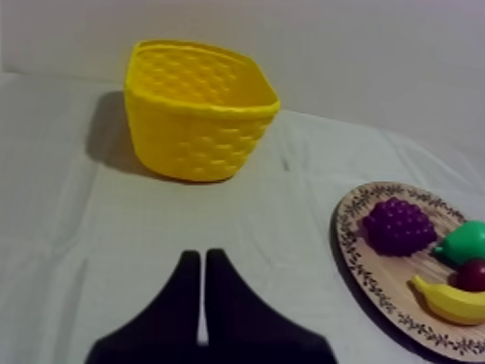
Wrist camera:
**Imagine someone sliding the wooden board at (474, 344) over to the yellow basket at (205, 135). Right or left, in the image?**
left

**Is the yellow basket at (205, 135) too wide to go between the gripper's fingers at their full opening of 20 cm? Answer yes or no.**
no

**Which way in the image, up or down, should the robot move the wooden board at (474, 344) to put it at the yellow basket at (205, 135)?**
up

